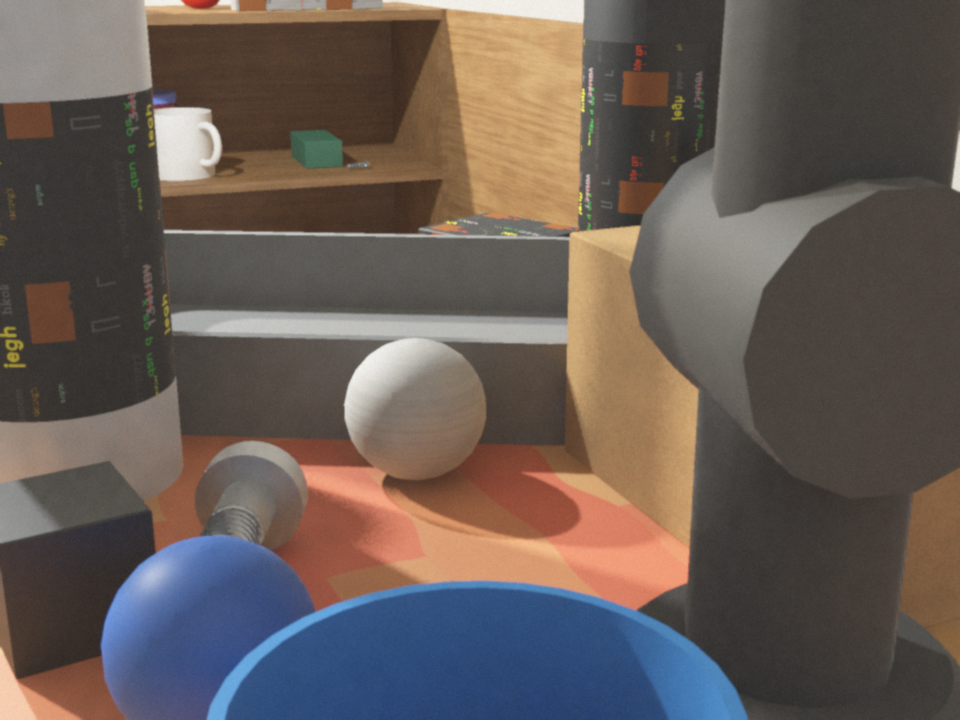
1. In this photo, does the bolt seen at column 252, row 494 lie less than 12 inches from the point the shot was taken from? Answer yes or no.
No
2. In this photo, does the ball seen at column 415, row 409 lie less than 39 inches from the point the shot was taken from? Answer yes or no.
Yes
3. In this photo, does the point at column 565, row 128 lie less than 100 inches from the point the shot was taken from? Answer yes or no.
Yes
